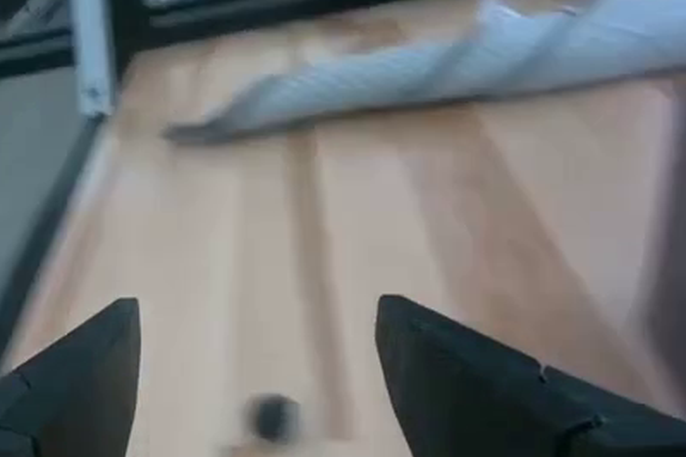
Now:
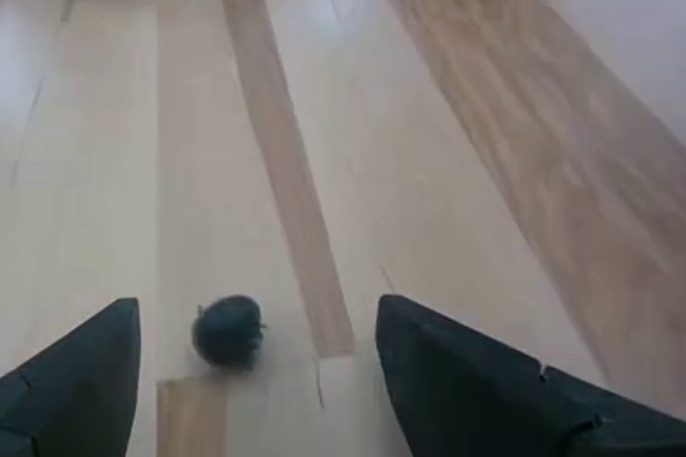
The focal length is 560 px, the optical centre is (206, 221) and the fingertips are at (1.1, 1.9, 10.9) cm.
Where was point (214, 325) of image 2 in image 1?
[260, 410]
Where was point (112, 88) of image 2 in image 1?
[201, 229]
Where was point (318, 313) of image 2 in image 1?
[333, 405]
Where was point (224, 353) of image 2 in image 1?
[266, 429]
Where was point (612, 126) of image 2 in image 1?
[553, 297]
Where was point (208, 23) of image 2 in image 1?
[272, 182]
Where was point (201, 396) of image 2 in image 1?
out of view
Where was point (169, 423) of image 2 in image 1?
out of view
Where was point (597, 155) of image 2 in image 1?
[537, 317]
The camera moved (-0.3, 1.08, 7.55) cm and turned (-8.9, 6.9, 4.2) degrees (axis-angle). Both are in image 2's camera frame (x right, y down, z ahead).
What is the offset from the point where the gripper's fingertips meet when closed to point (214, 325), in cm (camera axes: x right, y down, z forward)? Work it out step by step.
Same point in image 1: (260, 410)
Lens distortion: small
Without the rotation = (260, 410) rotated by (8.9, -6.9, -4.2) degrees = (202, 315)
Parallax in x = 202 - 214 = -12 px
Pixels from centre = 202 - 206 = -4 px
Depth = (focal length * move right - pixels from centre * move ahead) / parallax = (560 * (-0.3) - (-4) * 7.55) / (-12) = (-168 - (-30.2)) / (-12) = -137.8 / (-12) = 11.5 cm
Right of the camera = (x - centre x) * depth / focal length = (214 - 206) * 11.5 / 560 = 0.2 cm
Down from the camera = (y - centre y) * depth / focal length = (325 - 221) * 11.5 / 560 = 2.1 cm
From the fingertips = (right, down, depth) - fingertips = (0.2, 2.1, 11.5) - (1.1, 1.9, 10.9) = (-0.9, 0.2, 0.6) cm
Would closing now pinch that exact spot? yes
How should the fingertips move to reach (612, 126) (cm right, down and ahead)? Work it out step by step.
Same point in image 1: (553, 297)
Lens distortion: small
Without the rotation = (553, 297) rotated by (8.9, -6.9, -4.2) degrees = (465, 186)
Parallax in x = 465 - 612 = -147 px
Pixels from centre = 465 - 206 = 259 px
Depth = (focal length * move right - pixels from centre * move ahead) / parallax = (560 * (-0.3) - 259 * 7.55) / (-147) = (-168 - 1955.45) / (-147) = -2123.45 / (-147) = 14.4 cm
Right of the camera ~ 10.6 cm
Down from the camera ~ -2.5 cm
From the fingertips = (right, down, depth) - fingertips = (10.6, -2.5, 14.4) - (1.1, 1.9, 10.9) = (9.5, -4.4, 3.5) cm
Would closing now pinch that exact spot? no
